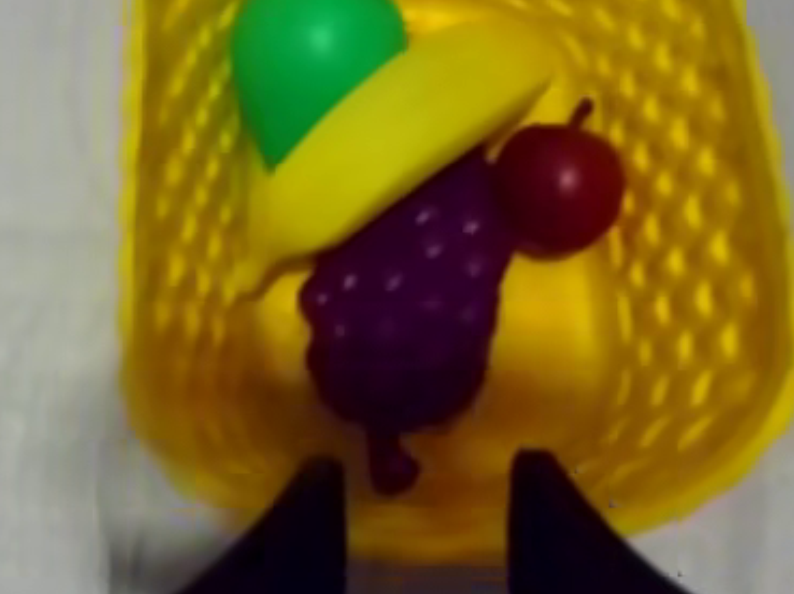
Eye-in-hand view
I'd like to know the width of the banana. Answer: 1.4 in
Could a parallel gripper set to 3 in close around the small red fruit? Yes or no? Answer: yes
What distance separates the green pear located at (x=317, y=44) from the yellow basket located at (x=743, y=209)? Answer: 5.6 in
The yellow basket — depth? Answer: 9.6 in
